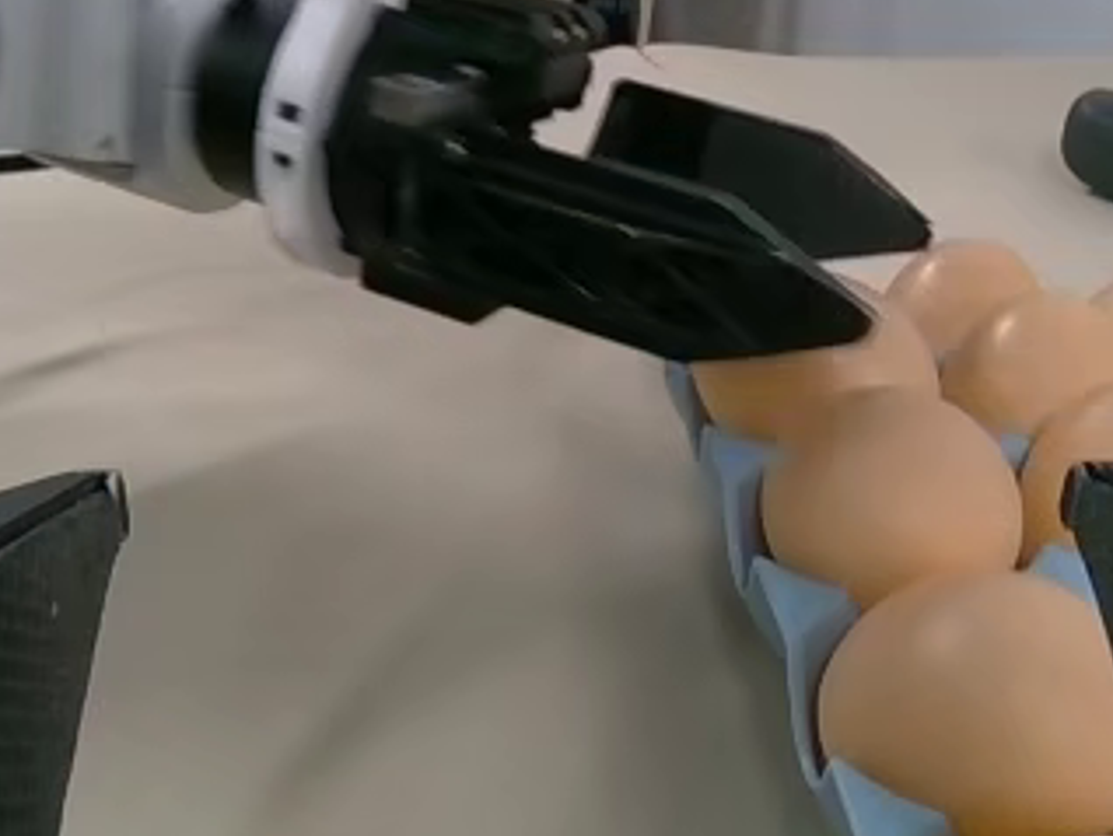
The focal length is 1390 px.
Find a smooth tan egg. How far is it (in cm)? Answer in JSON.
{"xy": [890, 494], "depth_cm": 22.2}
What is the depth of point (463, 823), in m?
0.213
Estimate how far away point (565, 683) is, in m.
0.246
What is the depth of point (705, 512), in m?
0.303
